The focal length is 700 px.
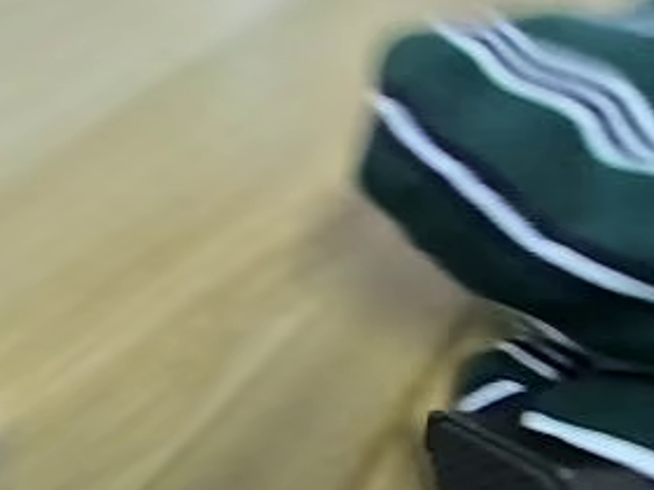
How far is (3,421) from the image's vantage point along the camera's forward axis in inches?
4.15

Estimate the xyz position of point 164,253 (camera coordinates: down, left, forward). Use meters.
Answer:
(0.001, 0.032, 0.137)

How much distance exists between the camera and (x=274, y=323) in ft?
0.416

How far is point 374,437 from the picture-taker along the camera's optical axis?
113mm

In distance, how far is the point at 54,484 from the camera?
0.099 meters

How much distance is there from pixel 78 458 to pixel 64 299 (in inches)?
1.35

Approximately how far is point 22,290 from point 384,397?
0.227ft

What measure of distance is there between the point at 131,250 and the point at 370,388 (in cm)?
5.5

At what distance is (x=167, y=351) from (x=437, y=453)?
1.92 inches

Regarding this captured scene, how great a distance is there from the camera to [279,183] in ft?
0.508

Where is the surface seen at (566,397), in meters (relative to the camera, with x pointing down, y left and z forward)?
(0.022, -0.033, 0.104)

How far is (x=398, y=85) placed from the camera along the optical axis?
0.126 m

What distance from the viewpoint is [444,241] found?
120 millimetres

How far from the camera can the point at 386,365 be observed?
115 millimetres

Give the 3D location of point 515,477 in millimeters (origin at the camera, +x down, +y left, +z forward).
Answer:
(25, -20, 79)

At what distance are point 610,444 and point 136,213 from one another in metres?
0.095

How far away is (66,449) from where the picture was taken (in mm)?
103
